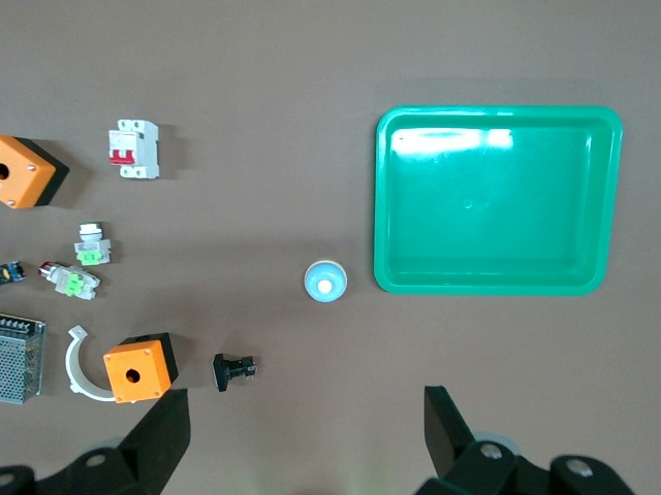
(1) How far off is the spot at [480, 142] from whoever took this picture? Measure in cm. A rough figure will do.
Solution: 57
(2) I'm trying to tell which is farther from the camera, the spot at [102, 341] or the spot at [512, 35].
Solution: spot at [102, 341]
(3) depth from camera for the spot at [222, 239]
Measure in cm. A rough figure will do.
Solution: 60
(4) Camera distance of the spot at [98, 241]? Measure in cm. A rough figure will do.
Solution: 59
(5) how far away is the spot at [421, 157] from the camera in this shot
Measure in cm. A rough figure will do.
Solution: 57
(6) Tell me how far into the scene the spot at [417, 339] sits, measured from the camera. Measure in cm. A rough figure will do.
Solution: 62
